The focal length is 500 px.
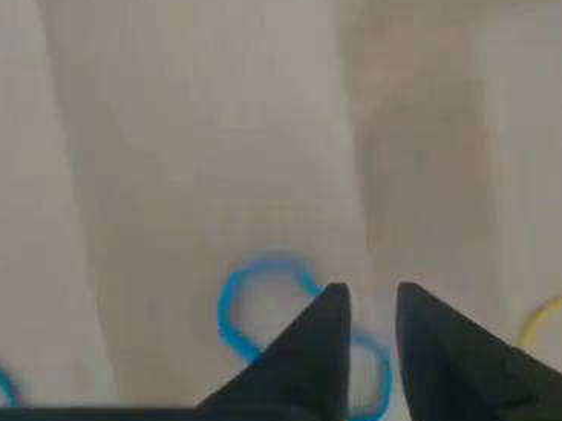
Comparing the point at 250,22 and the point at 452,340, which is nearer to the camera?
the point at 452,340

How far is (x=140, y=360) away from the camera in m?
0.164

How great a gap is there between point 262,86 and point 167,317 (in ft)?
0.263

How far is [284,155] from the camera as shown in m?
0.161

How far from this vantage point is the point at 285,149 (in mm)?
161

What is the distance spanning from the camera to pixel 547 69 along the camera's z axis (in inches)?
6.46

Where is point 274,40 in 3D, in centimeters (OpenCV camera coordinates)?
(-0.2, -5.3, 15.8)

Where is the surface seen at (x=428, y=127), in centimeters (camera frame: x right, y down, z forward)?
(4.9, -2.7, 16.3)

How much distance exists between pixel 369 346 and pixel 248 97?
0.092 metres

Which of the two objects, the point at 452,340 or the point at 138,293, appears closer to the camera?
the point at 452,340

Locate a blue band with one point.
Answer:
(262, 282)

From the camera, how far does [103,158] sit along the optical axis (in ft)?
0.519

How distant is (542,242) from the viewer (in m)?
0.169

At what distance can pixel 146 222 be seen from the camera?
160 mm

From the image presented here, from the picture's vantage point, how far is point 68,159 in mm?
157

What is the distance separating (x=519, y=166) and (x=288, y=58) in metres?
0.086

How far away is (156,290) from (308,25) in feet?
0.318
